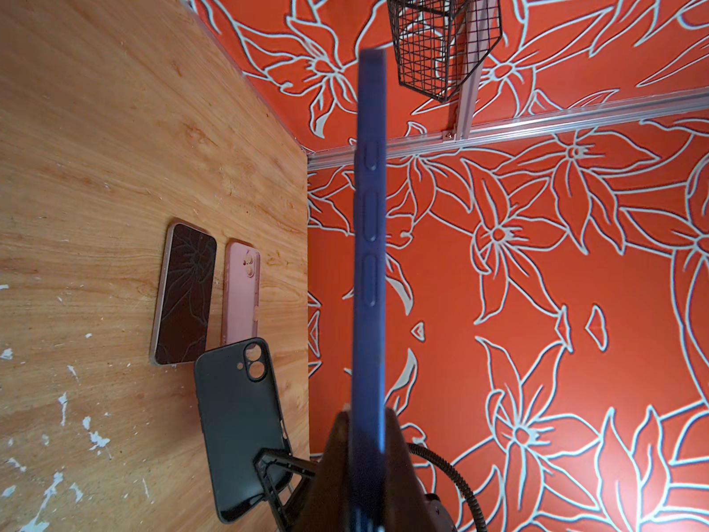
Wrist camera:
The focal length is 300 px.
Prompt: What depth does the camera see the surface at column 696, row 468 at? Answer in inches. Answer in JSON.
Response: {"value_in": 21.8}

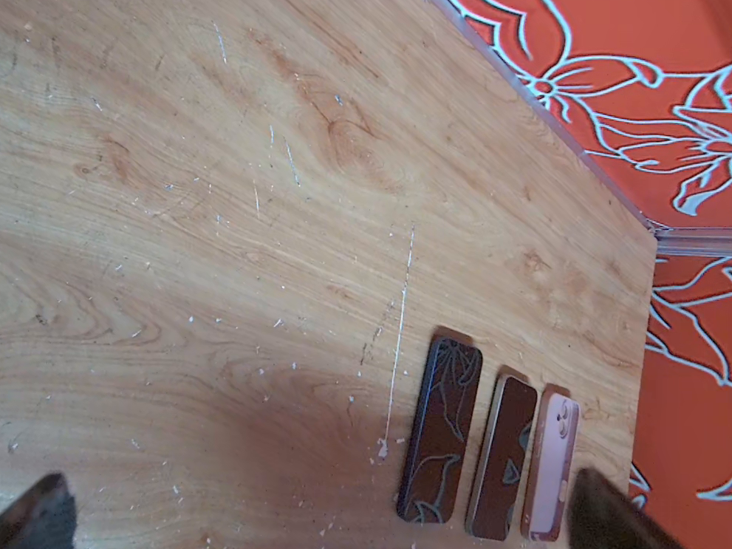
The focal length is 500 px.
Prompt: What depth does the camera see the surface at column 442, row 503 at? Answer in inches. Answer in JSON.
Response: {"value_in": 18.8}

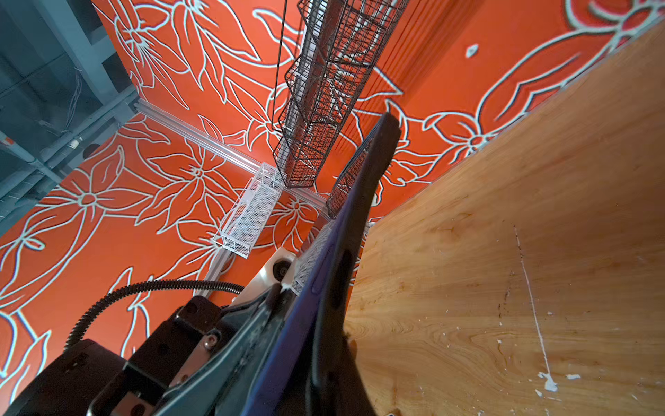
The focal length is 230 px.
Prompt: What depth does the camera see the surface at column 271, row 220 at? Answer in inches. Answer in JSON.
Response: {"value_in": 32.8}

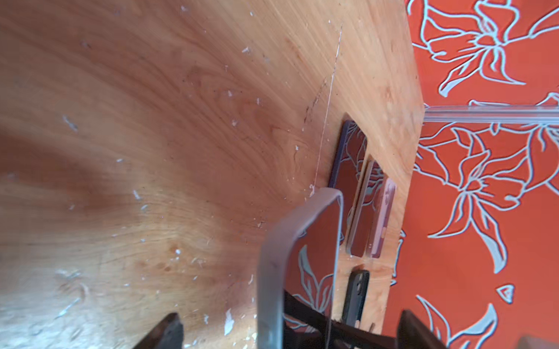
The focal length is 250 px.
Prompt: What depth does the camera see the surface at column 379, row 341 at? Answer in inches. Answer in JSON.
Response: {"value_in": 6.1}

